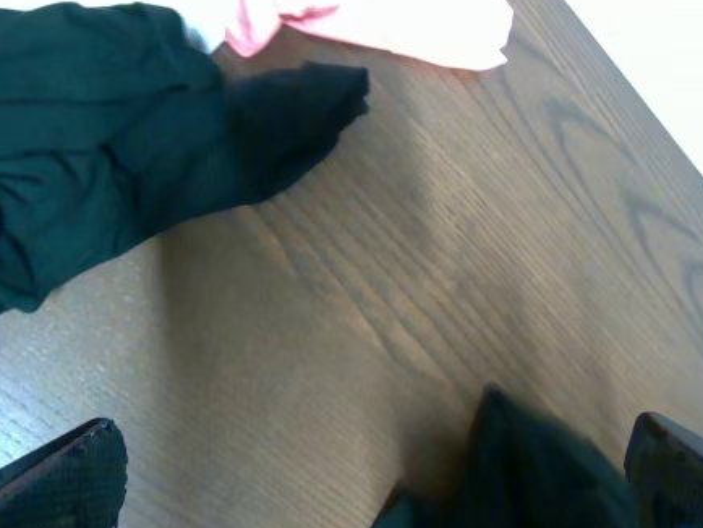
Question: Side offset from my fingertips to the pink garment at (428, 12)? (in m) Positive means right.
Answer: 0.04

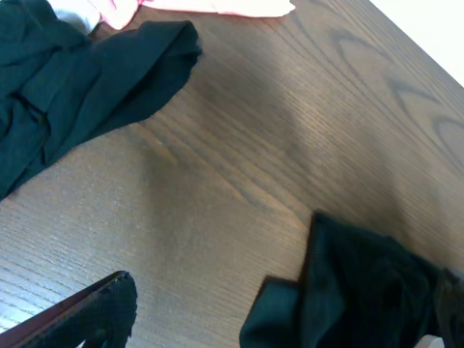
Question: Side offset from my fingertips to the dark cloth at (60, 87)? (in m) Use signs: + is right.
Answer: -0.15

